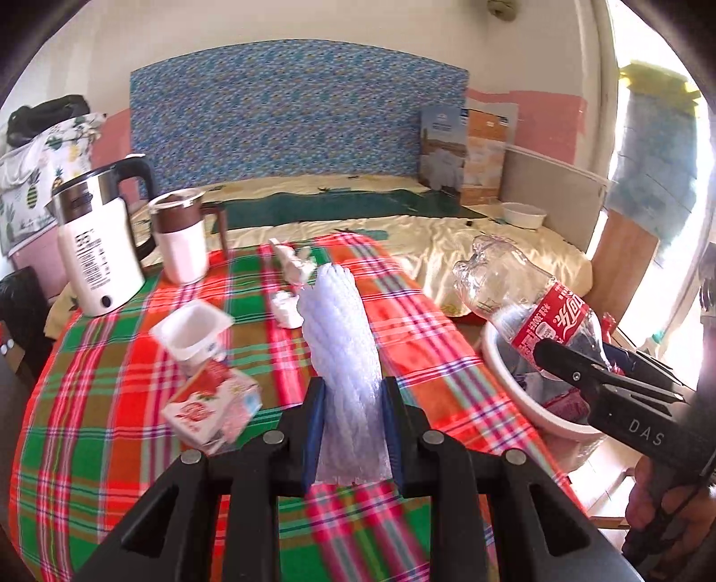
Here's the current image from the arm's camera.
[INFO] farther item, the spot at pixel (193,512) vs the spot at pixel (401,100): the spot at pixel (401,100)
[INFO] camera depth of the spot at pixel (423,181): 1459mm
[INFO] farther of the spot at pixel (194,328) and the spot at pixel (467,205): the spot at pixel (467,205)
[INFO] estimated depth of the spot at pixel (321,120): 1188mm
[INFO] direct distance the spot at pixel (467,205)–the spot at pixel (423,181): 355mm
